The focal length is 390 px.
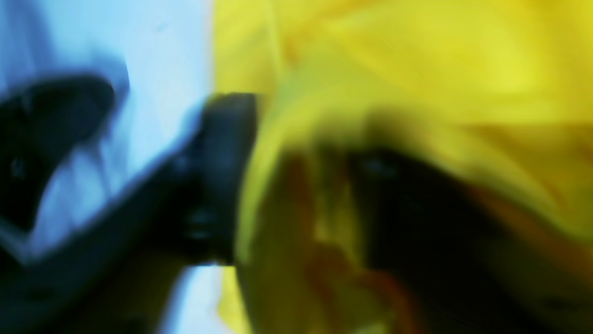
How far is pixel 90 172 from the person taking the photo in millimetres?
252

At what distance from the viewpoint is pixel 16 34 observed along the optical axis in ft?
0.91

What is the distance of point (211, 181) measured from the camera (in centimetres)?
8.3

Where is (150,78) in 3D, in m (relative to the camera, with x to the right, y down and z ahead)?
(-0.079, -0.048, 0.211)

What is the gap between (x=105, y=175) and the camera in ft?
0.80

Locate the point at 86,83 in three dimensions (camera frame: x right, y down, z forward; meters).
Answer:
(-0.124, -0.049, 0.231)

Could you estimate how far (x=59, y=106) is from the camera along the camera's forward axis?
0.767ft

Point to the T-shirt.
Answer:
[481,29]

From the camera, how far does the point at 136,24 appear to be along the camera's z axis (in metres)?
0.21

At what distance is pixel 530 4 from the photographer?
0.12 meters

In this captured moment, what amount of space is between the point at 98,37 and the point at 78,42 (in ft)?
0.07

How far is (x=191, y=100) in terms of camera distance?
19.8 centimetres
